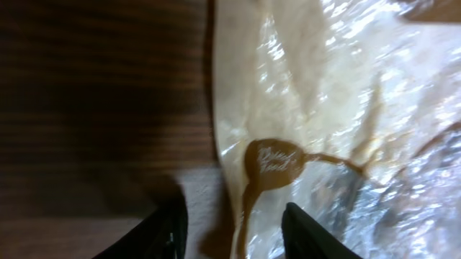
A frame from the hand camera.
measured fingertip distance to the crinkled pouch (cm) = 7
